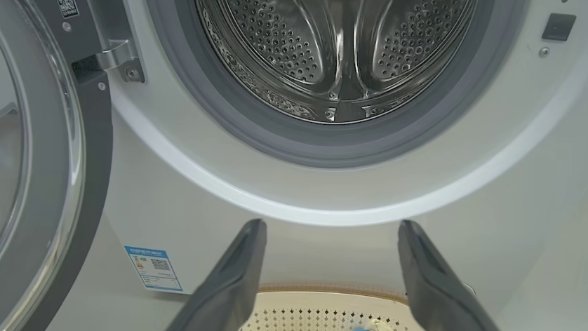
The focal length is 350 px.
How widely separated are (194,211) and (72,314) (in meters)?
0.330

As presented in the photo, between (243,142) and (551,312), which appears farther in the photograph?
(551,312)

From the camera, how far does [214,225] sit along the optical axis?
45.4cm

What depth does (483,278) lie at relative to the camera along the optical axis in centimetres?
43.4

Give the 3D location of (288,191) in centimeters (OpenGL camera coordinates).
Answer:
(-0.6, -3.2, -42.4)

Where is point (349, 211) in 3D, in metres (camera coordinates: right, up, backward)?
(0.068, -0.057, -0.422)

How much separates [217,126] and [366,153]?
0.163m

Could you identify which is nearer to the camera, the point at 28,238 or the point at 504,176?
the point at 28,238

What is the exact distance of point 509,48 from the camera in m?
0.284

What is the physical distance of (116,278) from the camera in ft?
2.095

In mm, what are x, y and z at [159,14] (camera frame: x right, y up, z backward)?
(-117, 133, -320)

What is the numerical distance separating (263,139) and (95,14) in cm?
18.1

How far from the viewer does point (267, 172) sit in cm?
41.3

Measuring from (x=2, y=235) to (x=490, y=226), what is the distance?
17.73 inches

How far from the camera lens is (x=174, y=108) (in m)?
0.380

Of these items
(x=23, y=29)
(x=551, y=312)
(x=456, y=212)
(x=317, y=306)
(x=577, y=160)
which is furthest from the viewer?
(x=551, y=312)

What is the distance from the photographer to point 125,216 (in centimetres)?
47.5

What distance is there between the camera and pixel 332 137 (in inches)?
15.19

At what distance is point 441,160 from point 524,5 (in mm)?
161

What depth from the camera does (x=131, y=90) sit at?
1.224 feet

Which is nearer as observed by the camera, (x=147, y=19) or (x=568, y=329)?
(x=147, y=19)

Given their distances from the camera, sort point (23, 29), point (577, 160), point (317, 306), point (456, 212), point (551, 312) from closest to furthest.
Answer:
1. point (23, 29)
2. point (577, 160)
3. point (456, 212)
4. point (317, 306)
5. point (551, 312)

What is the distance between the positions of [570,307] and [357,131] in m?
0.531
